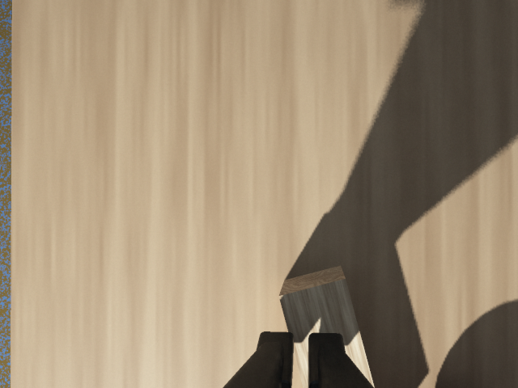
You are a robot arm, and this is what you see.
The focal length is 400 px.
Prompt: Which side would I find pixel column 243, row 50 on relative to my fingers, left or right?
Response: Left

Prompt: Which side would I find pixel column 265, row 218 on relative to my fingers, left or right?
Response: Left

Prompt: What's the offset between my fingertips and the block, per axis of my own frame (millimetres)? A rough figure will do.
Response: Right: 7 mm, up: 9 mm, forward: 6 mm

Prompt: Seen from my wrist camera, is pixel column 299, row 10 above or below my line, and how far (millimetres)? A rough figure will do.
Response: Up: 118 mm

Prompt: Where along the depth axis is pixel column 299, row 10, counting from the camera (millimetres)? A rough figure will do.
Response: Around 158 mm

